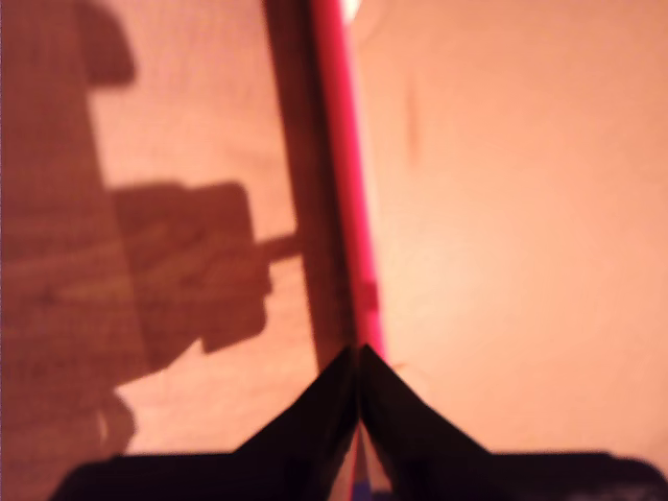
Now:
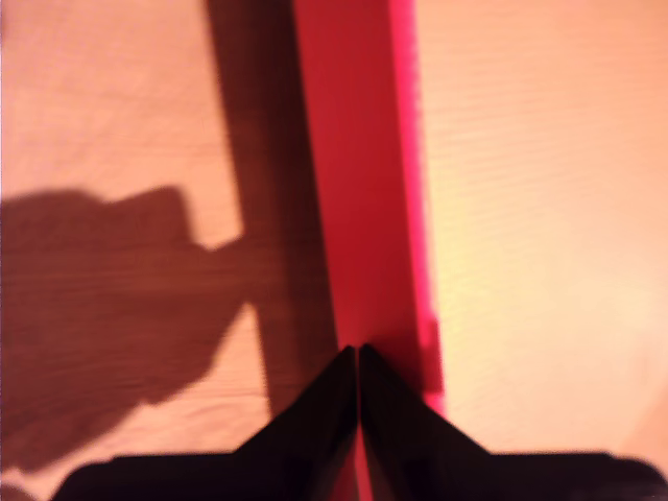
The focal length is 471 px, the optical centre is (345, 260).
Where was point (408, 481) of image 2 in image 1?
on the gripper
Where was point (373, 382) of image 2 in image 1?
on the gripper
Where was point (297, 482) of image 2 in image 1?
on the gripper
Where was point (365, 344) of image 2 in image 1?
on the gripper
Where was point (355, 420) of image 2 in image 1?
on the gripper
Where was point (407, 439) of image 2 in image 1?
on the gripper
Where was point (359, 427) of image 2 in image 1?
on the gripper
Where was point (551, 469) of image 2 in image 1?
on the gripper
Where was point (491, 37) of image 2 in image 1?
out of view
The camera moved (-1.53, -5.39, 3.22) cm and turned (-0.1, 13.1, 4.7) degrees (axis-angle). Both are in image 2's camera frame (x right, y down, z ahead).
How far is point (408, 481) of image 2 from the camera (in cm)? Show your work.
Same point in image 1: it moves with the camera, so can't triangulate
Depth by eye ≈ 7.1 cm
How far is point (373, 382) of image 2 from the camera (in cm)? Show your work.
Same point in image 1: it moves with the camera, so can't triangulate
Depth by eye ≈ 10.7 cm
